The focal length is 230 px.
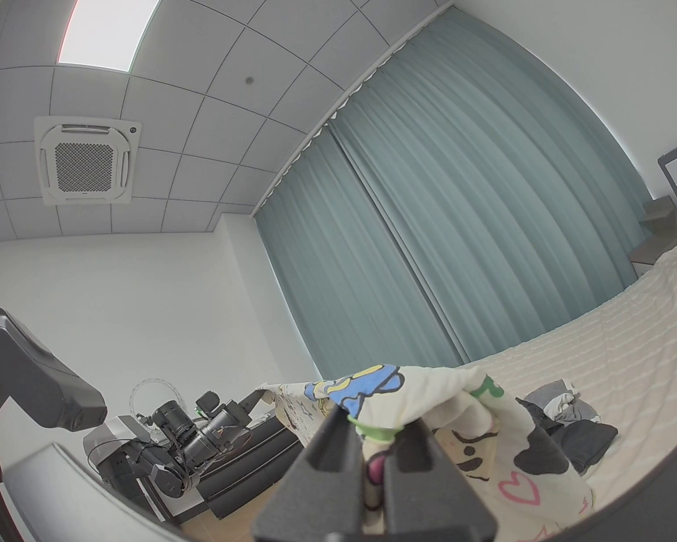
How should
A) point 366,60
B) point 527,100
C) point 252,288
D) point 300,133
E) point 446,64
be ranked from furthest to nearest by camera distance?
1. point 252,288
2. point 300,133
3. point 366,60
4. point 446,64
5. point 527,100

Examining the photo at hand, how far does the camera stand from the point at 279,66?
1.420 m

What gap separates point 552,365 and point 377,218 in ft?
5.155

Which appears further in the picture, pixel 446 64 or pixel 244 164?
pixel 244 164

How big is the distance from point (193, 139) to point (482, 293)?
8.678 feet

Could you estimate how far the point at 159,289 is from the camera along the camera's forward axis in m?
2.191

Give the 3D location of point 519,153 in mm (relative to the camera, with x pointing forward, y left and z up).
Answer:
(1115, -1167, 774)

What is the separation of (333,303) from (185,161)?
78.67 inches

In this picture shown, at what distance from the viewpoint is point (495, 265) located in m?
1.317

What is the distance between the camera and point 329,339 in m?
2.383

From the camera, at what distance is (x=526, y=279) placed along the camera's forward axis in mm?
1190

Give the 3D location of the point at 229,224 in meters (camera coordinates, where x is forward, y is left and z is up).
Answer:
(2.764, 1.389, 0.576)

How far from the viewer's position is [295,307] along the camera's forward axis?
266.0cm

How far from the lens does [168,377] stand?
1.835 metres

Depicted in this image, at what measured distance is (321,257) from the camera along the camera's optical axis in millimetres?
2331

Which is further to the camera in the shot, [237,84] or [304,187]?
[304,187]

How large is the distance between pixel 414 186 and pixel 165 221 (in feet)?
8.994

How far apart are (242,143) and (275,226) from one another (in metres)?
1.060

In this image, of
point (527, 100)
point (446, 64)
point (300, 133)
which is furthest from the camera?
point (300, 133)

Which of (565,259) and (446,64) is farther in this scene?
(446,64)

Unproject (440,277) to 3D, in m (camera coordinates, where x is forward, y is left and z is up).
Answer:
(1.576, -0.743, -0.048)

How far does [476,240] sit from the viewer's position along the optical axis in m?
1.384

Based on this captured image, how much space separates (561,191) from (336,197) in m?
1.824
